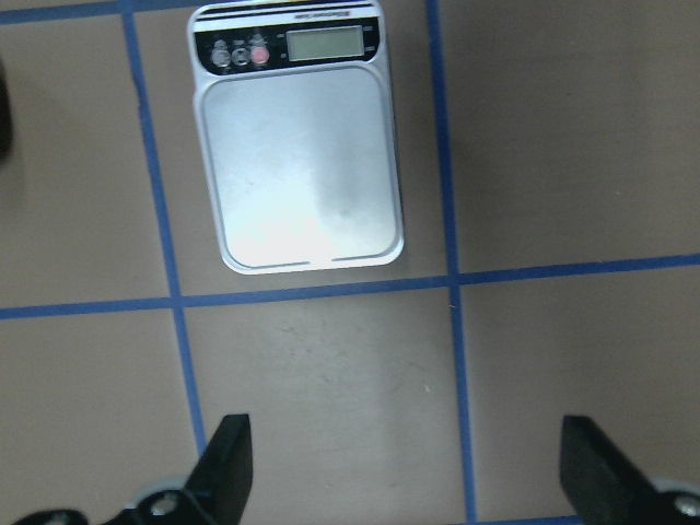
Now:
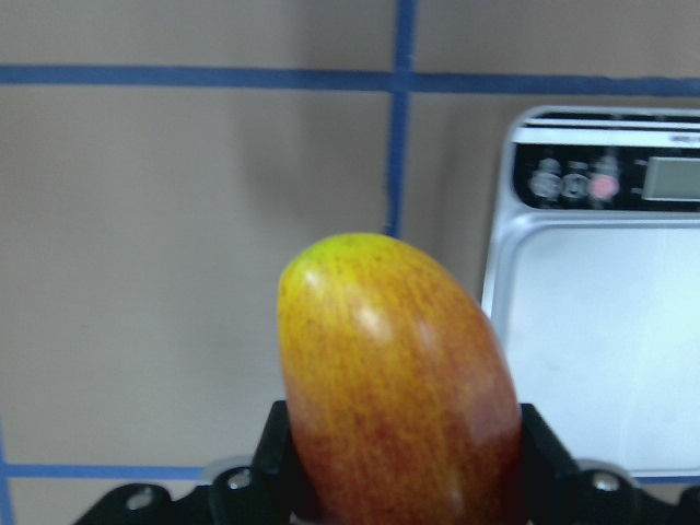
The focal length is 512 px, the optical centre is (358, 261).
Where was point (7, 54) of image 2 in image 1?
out of view
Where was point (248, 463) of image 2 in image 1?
on the gripper
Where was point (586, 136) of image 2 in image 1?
[240, 21]
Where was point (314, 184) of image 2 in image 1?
[82, 84]
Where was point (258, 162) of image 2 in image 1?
[42, 73]
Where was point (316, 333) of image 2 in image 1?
out of view
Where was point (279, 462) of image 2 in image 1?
on the gripper
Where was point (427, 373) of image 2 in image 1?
out of view
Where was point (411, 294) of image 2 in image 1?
out of view
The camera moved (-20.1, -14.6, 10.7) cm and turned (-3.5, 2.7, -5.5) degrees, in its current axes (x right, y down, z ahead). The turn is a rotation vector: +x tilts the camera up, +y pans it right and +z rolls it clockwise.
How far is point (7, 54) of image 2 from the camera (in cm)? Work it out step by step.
In image 1: out of view, so can't triangulate
Depth by eye ~ 25.8 cm
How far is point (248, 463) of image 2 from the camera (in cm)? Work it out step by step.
In image 1: it moves with the camera, so can't triangulate
Depth by eye ~ 11.6 cm
